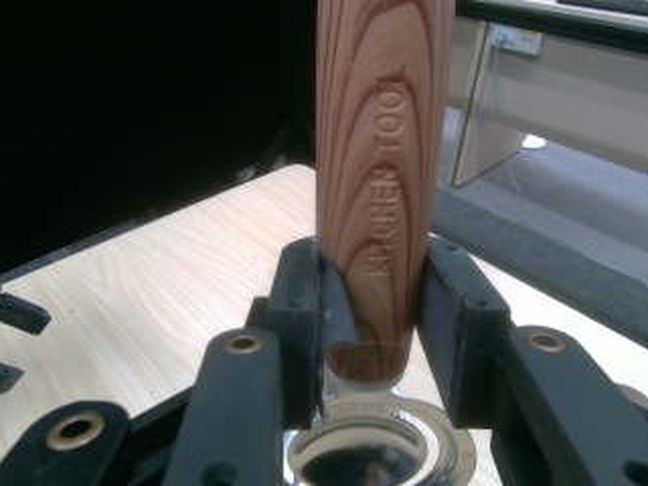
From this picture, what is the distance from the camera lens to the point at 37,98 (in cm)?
94.8

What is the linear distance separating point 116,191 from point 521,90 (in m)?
1.432

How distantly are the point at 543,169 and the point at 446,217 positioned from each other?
742 mm

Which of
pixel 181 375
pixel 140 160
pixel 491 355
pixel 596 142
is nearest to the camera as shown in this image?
pixel 491 355

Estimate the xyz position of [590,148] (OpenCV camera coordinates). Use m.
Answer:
(0.946, -0.335, 1.542)

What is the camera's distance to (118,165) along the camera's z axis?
1.166m

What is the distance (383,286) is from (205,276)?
0.450 m

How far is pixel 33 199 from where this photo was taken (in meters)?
1.039

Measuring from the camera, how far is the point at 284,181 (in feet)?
2.239

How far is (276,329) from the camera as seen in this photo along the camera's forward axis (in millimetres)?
75

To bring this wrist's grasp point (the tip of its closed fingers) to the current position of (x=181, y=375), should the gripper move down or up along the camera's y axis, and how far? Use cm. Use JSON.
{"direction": "down", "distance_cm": 11.7}

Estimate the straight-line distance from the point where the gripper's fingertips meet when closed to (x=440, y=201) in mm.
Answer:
1922

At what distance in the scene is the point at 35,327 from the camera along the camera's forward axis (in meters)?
0.370

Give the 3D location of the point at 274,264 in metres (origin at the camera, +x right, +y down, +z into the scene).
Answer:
(-0.060, 0.026, 0.533)

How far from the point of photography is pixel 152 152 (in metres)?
1.230

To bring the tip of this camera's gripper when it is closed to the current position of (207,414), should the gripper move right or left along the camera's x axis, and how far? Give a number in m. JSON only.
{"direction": "left", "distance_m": 0.025}

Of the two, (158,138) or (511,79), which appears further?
(511,79)

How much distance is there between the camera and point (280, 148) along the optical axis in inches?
64.57

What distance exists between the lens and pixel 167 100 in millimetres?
1189

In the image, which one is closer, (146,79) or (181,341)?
(181,341)

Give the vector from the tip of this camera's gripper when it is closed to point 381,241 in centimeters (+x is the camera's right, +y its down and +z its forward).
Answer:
(0.1, -0.7, -2.3)

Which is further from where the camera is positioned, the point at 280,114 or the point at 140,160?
the point at 280,114

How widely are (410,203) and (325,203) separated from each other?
17 millimetres

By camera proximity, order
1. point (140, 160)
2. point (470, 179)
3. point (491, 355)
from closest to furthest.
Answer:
point (491, 355) < point (140, 160) < point (470, 179)

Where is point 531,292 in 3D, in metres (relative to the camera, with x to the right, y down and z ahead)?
(0.240, 0.057, 0.505)

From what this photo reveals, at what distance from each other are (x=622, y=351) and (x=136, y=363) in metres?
0.483

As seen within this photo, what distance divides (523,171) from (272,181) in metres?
1.881
